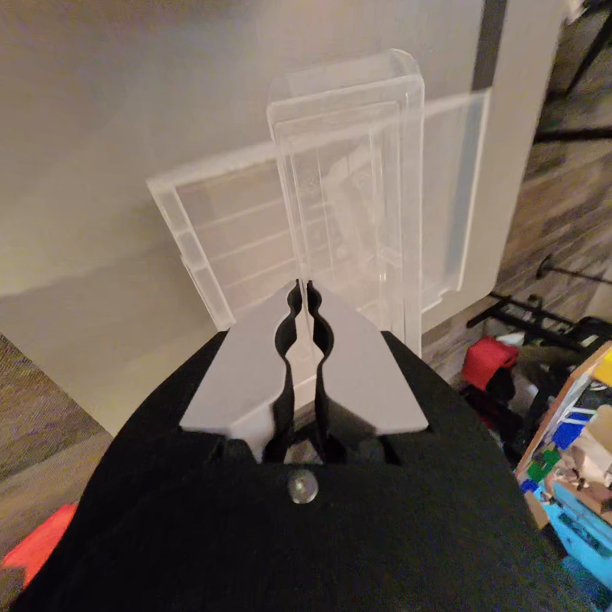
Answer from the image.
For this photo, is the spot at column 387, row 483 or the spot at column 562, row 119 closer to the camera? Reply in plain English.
The spot at column 387, row 483, by the look of it.
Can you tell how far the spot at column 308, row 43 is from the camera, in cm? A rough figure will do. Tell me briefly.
Roughly 24 centimetres.
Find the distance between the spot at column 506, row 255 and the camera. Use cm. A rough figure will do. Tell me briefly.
199 centimetres from the camera.
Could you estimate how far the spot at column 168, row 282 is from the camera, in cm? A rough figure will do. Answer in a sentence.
I'd estimate 26 centimetres.
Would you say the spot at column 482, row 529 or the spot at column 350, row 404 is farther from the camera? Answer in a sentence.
The spot at column 350, row 404 is farther.
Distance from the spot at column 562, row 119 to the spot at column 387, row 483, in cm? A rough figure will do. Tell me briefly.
approx 252 centimetres
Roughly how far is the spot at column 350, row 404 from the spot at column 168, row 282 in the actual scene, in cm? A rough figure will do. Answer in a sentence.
My estimate is 25 centimetres.
